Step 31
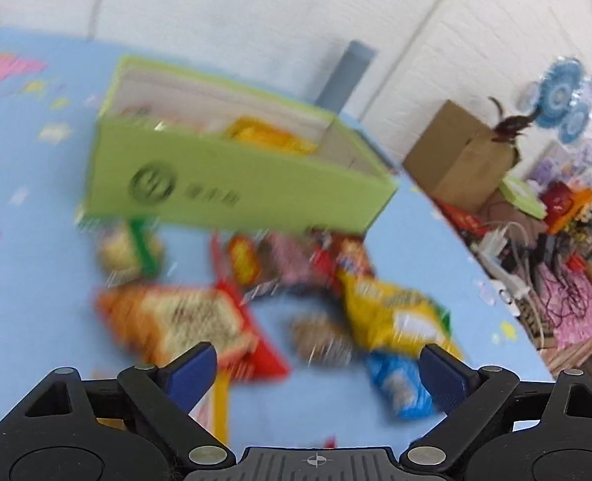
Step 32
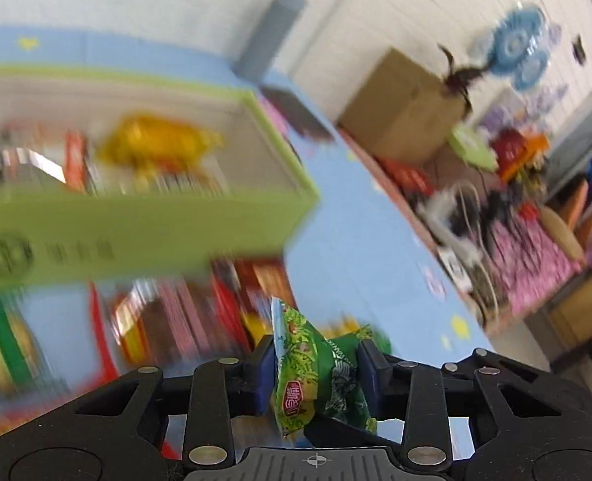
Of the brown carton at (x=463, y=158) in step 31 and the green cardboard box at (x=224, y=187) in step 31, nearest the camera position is the green cardboard box.
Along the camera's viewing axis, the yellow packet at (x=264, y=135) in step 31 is 418 mm out.
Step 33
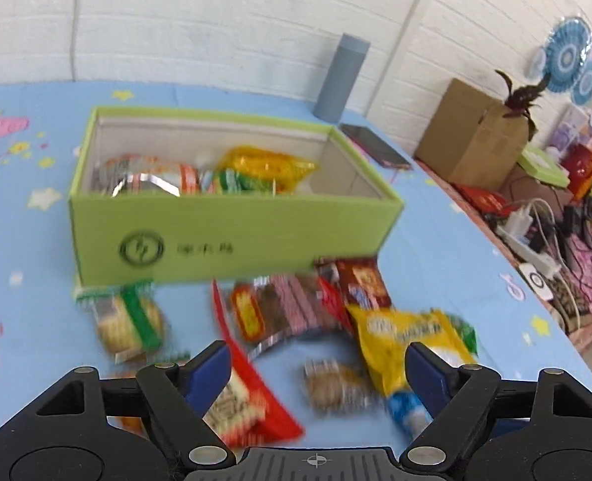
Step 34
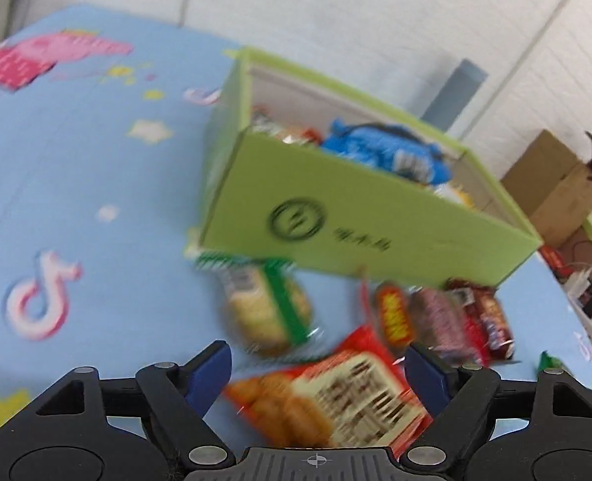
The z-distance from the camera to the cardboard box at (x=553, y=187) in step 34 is 761 mm.
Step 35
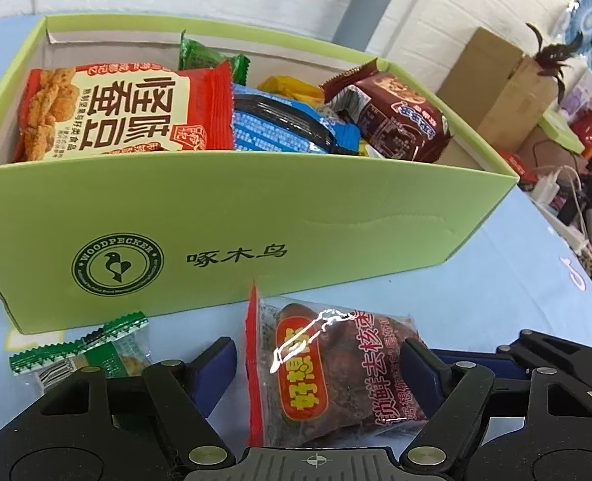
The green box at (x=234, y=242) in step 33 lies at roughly 294 mm from the camera.
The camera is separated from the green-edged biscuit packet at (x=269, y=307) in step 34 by 201 mm.
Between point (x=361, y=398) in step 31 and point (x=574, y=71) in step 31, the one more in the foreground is point (x=361, y=398) in step 31.
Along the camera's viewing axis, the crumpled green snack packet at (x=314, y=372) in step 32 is 133 mm out.
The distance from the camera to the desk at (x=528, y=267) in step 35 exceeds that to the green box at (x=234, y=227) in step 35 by 189 mm.
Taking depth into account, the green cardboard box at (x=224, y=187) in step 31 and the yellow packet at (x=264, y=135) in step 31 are 143 mm apart.
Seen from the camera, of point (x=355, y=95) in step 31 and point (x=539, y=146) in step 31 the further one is point (x=539, y=146) in step 31.
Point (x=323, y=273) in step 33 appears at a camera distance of 337 mm.
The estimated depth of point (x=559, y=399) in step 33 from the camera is 69 mm.
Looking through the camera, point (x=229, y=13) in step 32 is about 603 mm away.
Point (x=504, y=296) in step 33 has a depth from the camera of 447 mm.
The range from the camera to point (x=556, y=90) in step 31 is 1008 mm.
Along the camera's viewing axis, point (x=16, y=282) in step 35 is 107 mm out.
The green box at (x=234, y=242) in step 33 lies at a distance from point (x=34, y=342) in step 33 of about 178 mm.
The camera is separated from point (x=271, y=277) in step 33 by 306 mm.
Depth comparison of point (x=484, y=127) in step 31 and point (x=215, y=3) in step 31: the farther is point (x=484, y=127) in step 31.
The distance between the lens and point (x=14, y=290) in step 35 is 109 mm.
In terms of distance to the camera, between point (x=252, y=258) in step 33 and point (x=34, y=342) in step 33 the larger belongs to point (x=252, y=258) in step 33.
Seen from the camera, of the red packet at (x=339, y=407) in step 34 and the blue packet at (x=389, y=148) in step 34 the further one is the blue packet.
